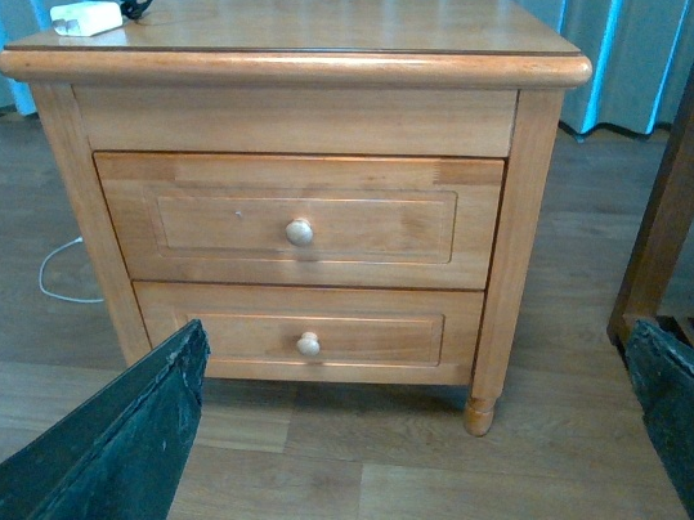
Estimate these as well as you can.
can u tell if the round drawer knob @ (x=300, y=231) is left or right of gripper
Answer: left
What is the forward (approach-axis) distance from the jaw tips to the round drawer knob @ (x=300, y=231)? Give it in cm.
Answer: 35.0
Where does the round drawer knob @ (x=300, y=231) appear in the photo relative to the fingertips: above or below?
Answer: above
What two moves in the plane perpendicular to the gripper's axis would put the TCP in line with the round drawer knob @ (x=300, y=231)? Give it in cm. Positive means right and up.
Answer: -7.2, -19.2
